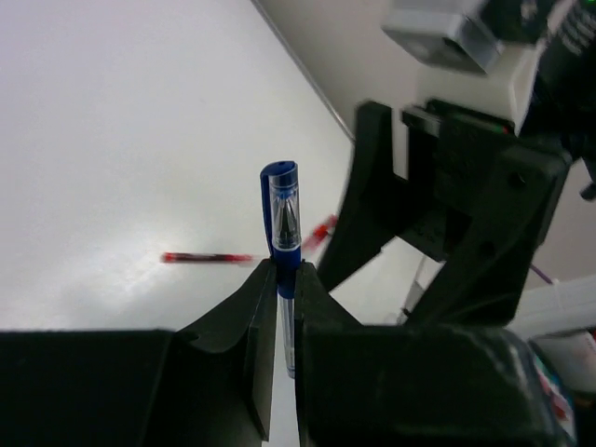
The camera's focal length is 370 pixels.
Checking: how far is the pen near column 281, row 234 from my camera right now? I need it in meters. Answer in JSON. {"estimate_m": 0.132}
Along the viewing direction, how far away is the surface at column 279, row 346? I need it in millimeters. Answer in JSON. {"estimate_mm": 462}
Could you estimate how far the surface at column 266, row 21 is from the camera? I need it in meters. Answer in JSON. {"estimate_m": 0.708}
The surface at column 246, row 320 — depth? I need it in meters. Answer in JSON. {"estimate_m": 0.085}
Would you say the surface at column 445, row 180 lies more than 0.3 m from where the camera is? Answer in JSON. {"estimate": false}
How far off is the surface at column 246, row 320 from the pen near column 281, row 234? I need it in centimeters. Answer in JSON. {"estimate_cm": 5.1}
